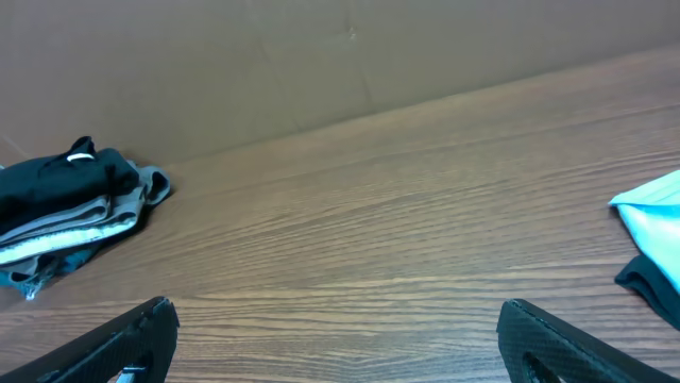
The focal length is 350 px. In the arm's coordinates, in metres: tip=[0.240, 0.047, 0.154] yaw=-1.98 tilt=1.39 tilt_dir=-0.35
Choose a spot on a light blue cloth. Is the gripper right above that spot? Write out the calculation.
Light blue cloth: pixel (648, 205)
Spot straight below the gripper: below the image
Offset right in the image: about 0.207 m
Offset up in the image: about 0.158 m
Image right, in the arm's axes = (cos(yaw), sin(yaw)) = (cos(-1.98), sin(-1.98)) = (-0.398, -0.917)
Image up, in the arm's axes = (-sin(yaw), cos(yaw)) = (0.917, -0.398)
Move = offset right * image right + offset up * image up = 0.207 * (-0.398, -0.917) + 0.158 * (0.917, -0.398) = (0.063, -0.253) m
New position = tip + move = (0.240, 0.047) + (0.063, -0.253) = (0.303, -0.206) m
Length of the move = sqrt(0.063^2 + (-0.253)^2) = 0.261 m
Lined up (within 0.02 m)? 0.261 >= 0.02, so no
